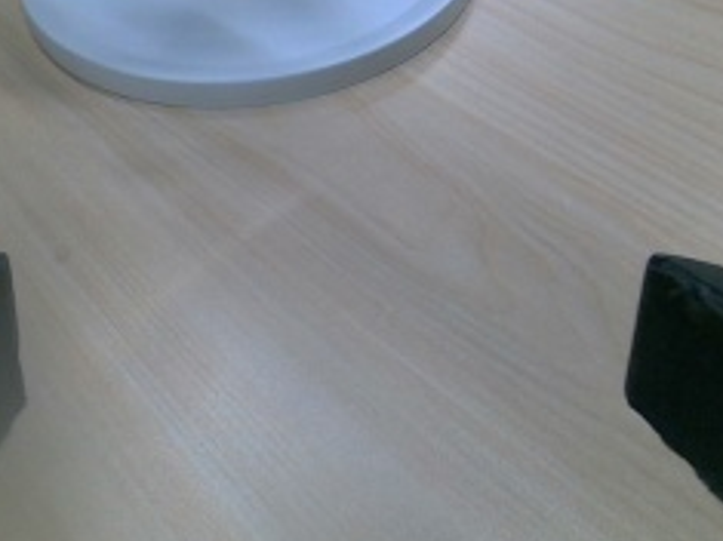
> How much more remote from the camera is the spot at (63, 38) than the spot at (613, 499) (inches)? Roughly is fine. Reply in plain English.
Depth-wise, the spot at (63, 38) exceeds the spot at (613, 499) by 3 inches.
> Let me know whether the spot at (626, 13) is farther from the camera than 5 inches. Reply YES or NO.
YES
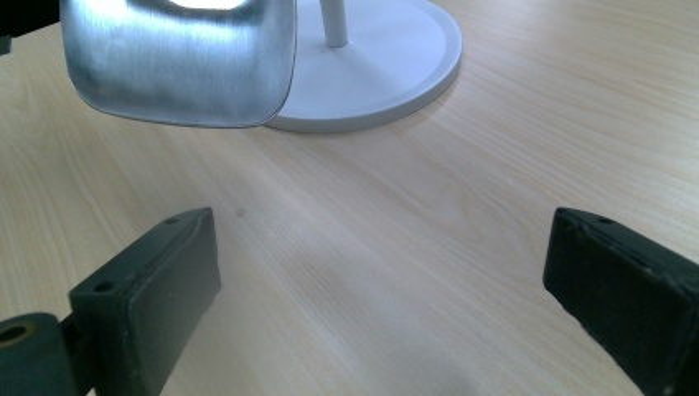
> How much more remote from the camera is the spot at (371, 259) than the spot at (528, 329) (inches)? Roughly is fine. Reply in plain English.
Depth-wise, the spot at (371, 259) exceeds the spot at (528, 329) by 1 inch.
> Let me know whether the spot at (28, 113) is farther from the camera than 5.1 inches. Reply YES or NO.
YES
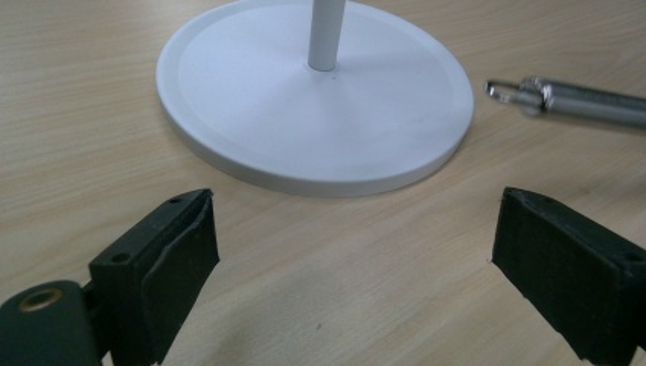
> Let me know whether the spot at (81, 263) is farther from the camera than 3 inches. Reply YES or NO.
YES
